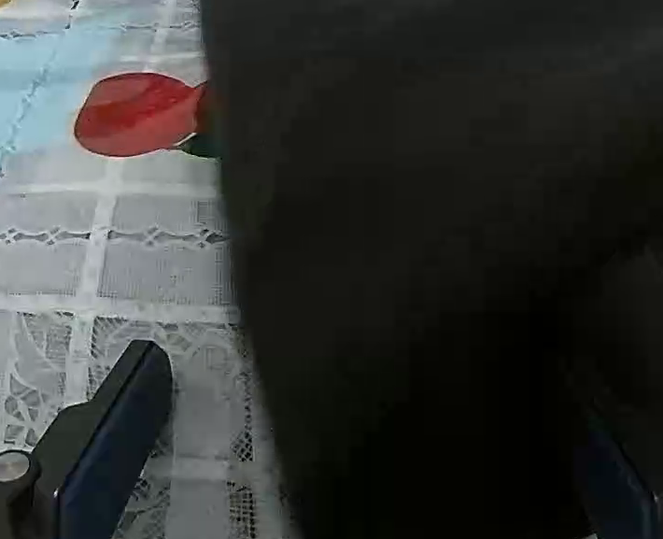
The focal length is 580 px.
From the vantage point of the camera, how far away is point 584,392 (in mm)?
93

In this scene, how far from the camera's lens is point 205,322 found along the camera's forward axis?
0.430 ft

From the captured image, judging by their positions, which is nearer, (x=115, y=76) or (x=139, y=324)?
(x=139, y=324)

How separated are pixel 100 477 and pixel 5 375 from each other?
57mm

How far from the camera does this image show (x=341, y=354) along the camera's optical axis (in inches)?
4.29

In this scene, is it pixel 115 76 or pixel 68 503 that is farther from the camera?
pixel 115 76

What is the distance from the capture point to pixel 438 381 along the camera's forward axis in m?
0.106

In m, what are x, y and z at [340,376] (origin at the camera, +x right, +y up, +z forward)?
(0.002, -0.020, 0.108)

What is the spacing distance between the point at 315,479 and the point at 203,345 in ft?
0.133

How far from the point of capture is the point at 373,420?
4.17 inches

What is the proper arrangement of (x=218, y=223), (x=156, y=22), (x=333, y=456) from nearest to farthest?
(x=333, y=456) → (x=218, y=223) → (x=156, y=22)

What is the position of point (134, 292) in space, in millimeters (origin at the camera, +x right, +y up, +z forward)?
(-48, -6, 134)

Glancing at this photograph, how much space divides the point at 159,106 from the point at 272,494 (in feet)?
0.419

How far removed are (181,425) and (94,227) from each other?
0.061 m

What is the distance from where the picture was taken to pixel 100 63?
0.633 feet

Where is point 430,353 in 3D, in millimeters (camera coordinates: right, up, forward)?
(18, -16, 106)

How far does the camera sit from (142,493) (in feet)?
0.349

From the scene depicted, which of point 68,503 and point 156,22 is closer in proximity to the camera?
point 68,503

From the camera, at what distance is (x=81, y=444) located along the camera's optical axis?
80 millimetres

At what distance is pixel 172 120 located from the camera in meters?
0.174

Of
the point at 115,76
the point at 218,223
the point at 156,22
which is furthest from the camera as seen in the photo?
the point at 156,22

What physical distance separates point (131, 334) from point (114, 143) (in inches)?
2.71

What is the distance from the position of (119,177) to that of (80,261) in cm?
3.1
